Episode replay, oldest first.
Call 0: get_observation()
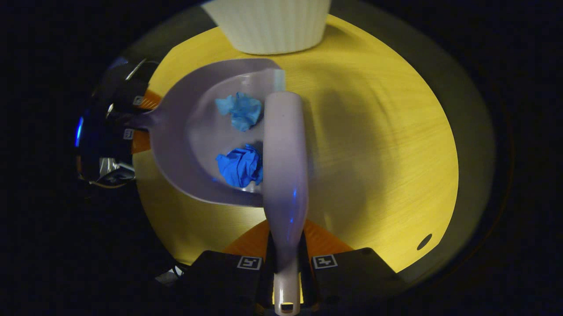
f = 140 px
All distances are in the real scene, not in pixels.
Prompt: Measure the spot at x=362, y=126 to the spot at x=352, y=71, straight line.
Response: 12.4 centimeters.

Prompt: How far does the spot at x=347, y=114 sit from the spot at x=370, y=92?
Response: 7.2 centimeters.

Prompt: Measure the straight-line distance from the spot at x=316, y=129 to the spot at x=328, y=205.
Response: 10.9 centimeters.

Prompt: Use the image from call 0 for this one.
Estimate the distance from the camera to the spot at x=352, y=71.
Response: 17.0 centimeters.

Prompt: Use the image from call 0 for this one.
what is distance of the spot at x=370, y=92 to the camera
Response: 16.5 centimeters.

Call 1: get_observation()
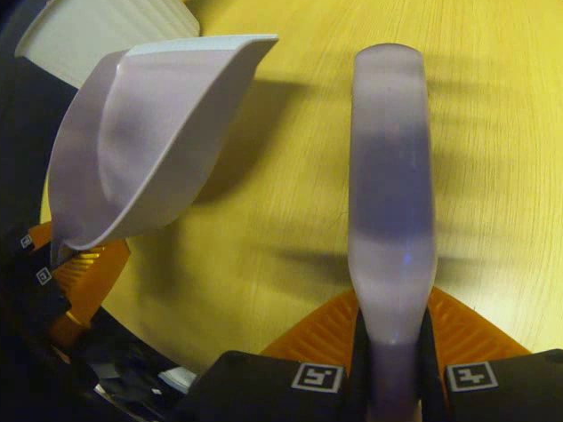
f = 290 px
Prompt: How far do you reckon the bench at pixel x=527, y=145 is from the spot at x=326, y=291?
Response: 16.5 centimeters.

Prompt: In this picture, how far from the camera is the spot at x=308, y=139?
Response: 18.8 centimeters.

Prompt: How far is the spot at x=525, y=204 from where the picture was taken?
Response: 11.7 centimeters.

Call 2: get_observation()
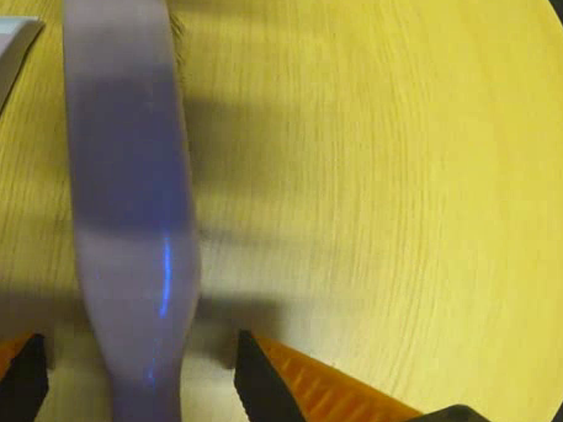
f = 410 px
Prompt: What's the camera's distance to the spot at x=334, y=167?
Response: 16.1 centimeters.

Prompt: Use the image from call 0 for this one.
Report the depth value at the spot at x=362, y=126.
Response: 16.3 centimeters.

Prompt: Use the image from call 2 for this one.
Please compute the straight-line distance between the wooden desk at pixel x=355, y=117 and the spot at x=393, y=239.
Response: 6.0 centimeters.

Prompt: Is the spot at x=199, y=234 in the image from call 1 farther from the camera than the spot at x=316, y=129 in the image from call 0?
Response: Yep.

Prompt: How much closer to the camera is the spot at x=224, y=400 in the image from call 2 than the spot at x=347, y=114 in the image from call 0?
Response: 2.5 centimeters.

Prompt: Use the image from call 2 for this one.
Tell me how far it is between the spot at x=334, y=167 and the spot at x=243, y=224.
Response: 4.6 centimeters.

